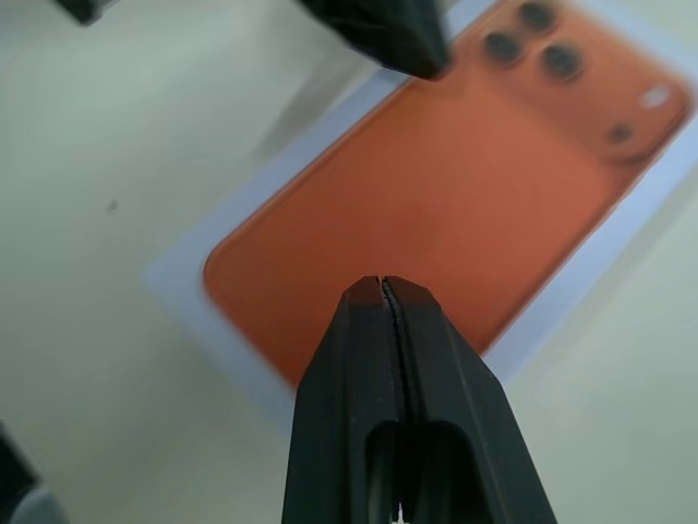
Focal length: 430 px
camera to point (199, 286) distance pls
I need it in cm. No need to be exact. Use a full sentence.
The camera is separated from point (199, 286) by 12 centimetres.
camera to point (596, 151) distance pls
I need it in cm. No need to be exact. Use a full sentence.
The camera is separated from point (596, 151) by 13 centimetres.
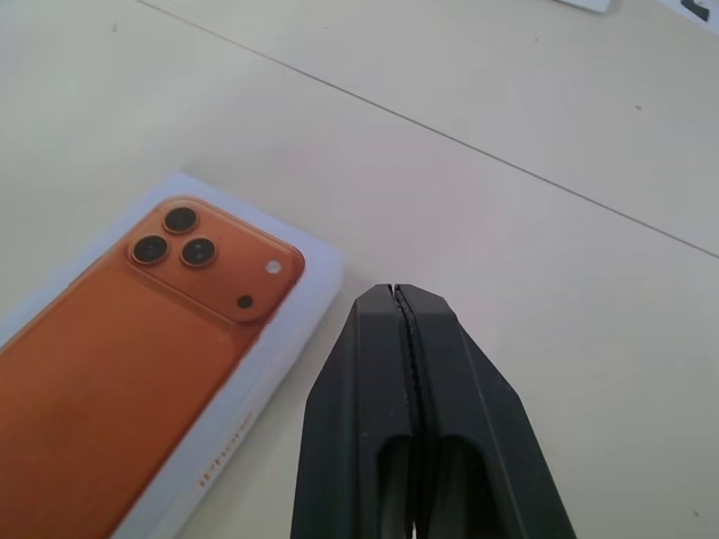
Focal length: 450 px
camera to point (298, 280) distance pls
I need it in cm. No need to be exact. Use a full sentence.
The camera is separated from point (298, 280) by 15 centimetres.
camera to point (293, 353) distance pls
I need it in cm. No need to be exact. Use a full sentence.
The camera is separated from point (293, 353) by 15 centimetres.
